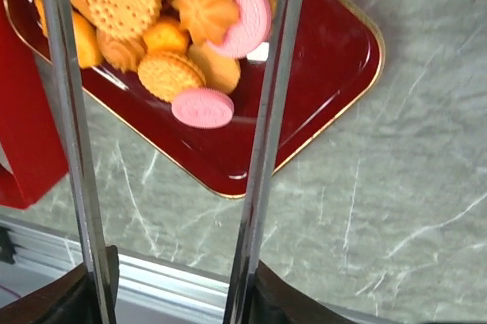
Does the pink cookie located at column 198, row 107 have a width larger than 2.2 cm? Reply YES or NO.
YES
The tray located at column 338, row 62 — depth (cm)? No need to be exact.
24 cm
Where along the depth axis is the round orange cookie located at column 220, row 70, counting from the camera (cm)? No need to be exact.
26 cm
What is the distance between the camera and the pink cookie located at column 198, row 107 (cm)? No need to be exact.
28 cm
